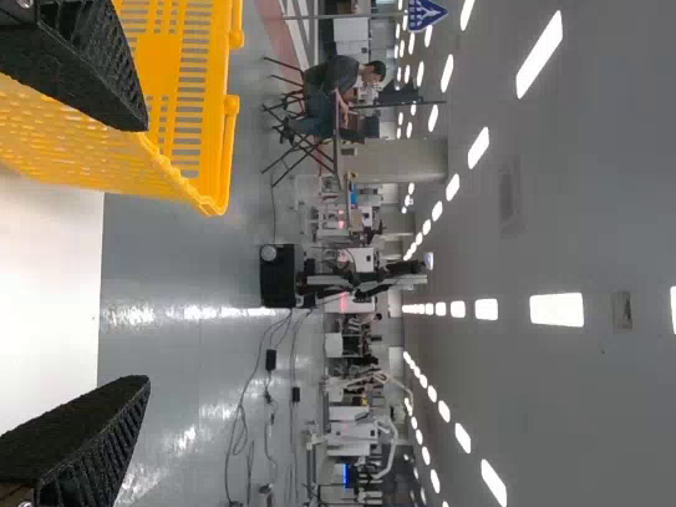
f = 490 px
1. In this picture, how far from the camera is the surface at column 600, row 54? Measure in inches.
138.0 inches from the camera.
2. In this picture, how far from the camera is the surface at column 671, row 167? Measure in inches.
107.3 inches from the camera.
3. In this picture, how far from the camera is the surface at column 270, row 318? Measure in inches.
194.5 inches from the camera.
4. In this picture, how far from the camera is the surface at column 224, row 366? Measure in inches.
134.7 inches from the camera.
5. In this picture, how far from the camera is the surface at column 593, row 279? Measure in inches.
145.0 inches from the camera.
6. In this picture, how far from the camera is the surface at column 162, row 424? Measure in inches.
95.4 inches from the camera.
